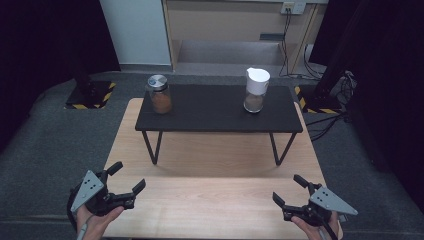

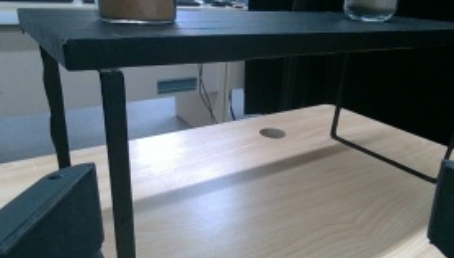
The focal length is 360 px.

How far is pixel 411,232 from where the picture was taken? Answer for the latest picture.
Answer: Roughly 0.44 metres.
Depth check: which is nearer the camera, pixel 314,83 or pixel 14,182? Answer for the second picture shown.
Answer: Pixel 14,182.
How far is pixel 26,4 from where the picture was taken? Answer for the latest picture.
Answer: Roughly 1.53 metres.
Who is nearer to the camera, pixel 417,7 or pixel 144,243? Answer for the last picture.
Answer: Pixel 144,243.
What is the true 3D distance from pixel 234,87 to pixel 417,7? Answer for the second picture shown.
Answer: Roughly 1.06 metres.
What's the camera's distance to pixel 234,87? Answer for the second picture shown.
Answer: Roughly 2.15 metres.
